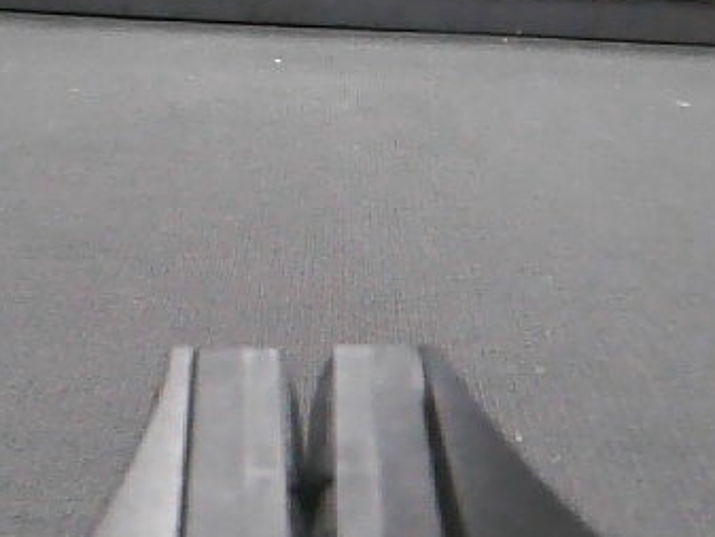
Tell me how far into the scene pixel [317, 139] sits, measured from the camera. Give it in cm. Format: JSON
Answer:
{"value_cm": 64.6}
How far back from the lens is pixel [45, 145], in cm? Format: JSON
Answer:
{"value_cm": 61.5}
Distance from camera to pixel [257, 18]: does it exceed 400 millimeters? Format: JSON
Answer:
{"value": true}
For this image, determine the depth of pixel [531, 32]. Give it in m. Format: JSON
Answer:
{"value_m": 0.905}
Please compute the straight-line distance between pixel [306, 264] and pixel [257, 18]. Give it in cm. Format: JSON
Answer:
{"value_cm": 46.9}
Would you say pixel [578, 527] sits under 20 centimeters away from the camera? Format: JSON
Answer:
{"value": true}
